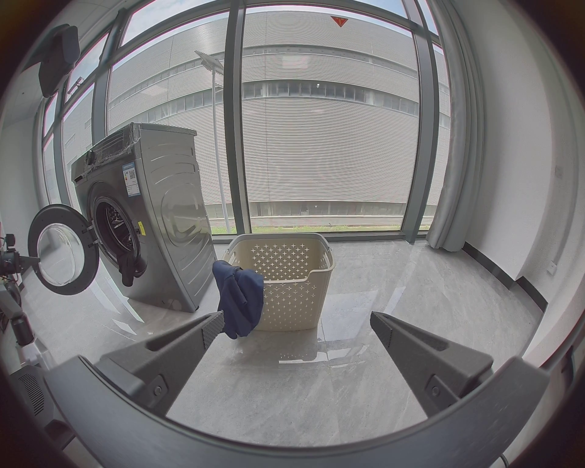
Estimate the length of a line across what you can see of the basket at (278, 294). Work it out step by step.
Physical size: about 41.5 cm
Edges: (278, 233), (279, 331)
Size in the image = sqrt((279 - 278)^2 + (331 - 233)^2) = 98 px
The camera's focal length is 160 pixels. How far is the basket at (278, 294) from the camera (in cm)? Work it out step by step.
Distance = focal length * physical size / size in the image = 160 * 41.5 / 98 = 67.8 cm
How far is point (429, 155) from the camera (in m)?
0.936
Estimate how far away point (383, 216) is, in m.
1.343
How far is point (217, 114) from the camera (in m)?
0.879
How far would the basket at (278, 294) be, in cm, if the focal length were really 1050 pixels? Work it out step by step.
Distance = focal length * physical size / size in the image = 1050 * 41.5 / 98 = 444.6 cm
